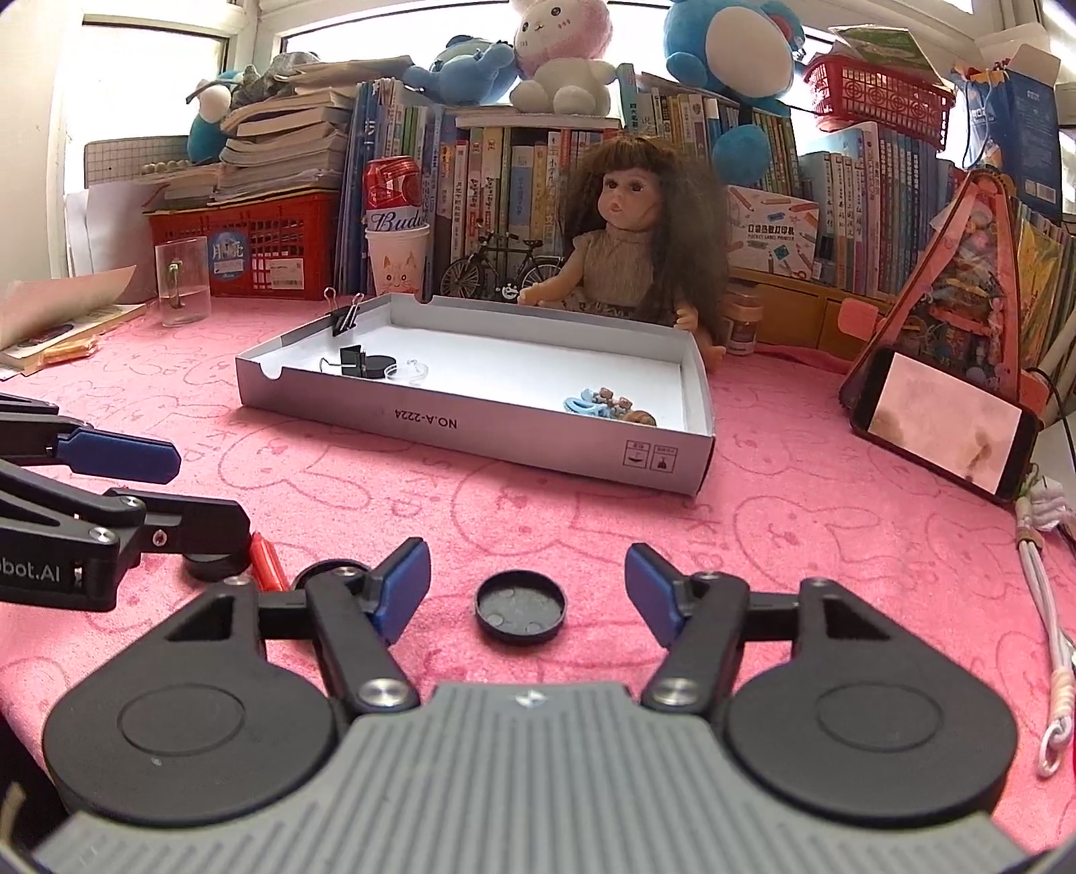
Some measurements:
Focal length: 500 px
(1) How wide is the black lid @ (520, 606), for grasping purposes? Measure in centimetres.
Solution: 3.3 centimetres
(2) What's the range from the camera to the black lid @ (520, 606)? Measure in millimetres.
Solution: 176 millimetres
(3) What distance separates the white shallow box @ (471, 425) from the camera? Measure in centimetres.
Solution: 26.4 centimetres
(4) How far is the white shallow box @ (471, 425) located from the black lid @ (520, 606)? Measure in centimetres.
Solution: 11.4 centimetres
